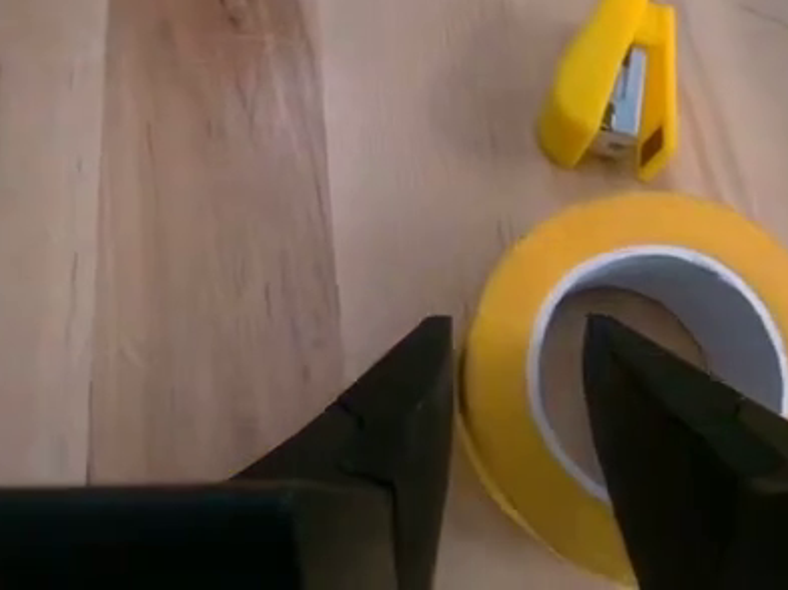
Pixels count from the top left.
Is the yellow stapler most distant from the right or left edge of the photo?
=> Left
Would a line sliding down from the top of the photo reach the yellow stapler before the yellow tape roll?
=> Yes
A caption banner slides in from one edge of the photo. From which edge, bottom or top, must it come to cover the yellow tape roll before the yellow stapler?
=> Bottom
